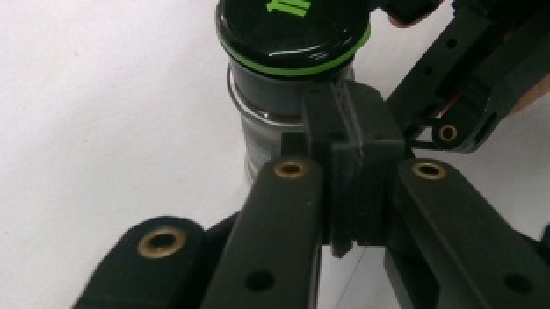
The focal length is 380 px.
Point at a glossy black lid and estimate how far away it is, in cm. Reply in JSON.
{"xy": [292, 13], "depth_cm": 9.6}
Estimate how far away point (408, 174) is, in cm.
7.8
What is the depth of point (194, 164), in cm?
19.4
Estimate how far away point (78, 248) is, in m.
0.17
